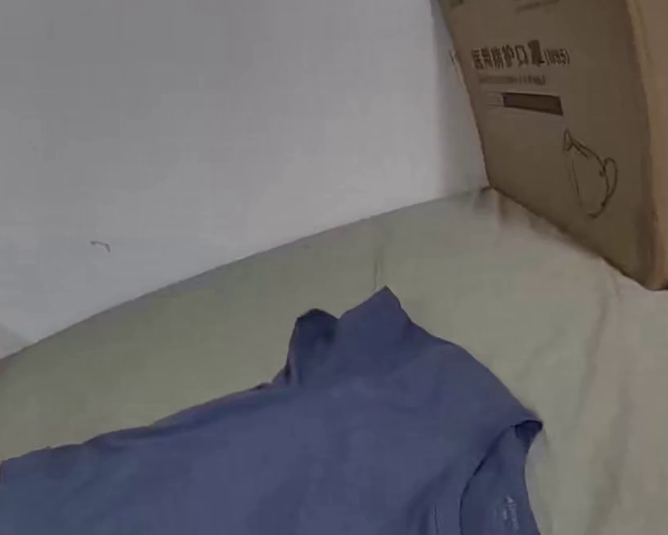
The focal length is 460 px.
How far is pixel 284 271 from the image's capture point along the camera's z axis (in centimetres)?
90.3

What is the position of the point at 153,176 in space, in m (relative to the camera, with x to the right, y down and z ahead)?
(-0.401, -0.229, 1.020)

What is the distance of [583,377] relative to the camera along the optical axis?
0.414 metres

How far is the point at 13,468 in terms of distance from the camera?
0.511 meters

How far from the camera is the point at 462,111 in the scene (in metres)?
1.049

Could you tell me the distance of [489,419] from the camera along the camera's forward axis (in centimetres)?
39.2

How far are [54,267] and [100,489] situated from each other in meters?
0.820

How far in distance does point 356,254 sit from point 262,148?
347 mm

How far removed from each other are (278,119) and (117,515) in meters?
0.867

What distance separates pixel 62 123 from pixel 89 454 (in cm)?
80.9

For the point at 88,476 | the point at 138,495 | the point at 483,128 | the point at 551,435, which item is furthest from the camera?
the point at 483,128

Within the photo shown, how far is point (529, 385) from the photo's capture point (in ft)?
1.390

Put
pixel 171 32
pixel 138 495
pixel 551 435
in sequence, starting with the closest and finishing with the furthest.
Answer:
1. pixel 551 435
2. pixel 138 495
3. pixel 171 32

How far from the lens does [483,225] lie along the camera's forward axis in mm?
850

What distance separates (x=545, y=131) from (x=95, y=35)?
914 mm

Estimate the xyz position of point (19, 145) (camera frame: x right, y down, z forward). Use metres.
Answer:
(-0.724, -0.349, 0.943)

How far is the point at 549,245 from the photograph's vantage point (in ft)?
2.323

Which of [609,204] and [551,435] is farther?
[609,204]

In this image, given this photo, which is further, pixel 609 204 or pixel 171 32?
pixel 171 32

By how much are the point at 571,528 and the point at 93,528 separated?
1.453 ft

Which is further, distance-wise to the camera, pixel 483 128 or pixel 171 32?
pixel 483 128

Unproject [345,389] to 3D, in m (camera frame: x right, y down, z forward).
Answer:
(0.015, 0.131, 0.490)

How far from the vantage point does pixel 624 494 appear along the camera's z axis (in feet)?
0.923
